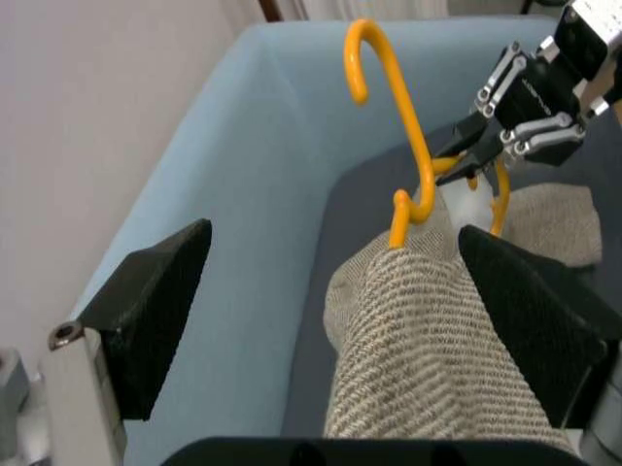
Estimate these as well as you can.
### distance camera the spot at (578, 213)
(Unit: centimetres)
46.1 centimetres.

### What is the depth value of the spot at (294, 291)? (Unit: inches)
29.5 inches.

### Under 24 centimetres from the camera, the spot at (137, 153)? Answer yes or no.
No.

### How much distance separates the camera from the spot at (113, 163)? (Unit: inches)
21.5 inches.

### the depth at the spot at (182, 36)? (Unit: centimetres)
69.3 centimetres.

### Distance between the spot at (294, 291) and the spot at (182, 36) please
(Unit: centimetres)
50.1 centimetres.

